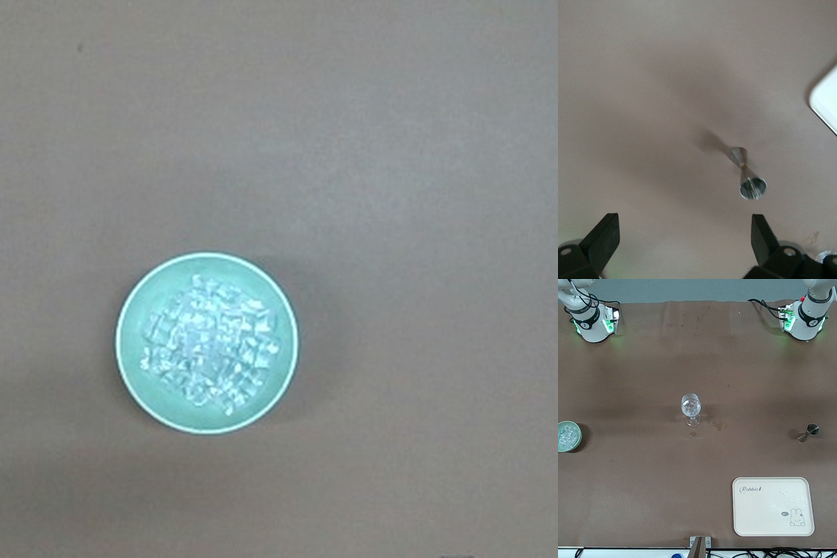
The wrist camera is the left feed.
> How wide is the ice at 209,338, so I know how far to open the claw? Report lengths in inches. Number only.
3.8
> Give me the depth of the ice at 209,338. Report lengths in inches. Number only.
23.7
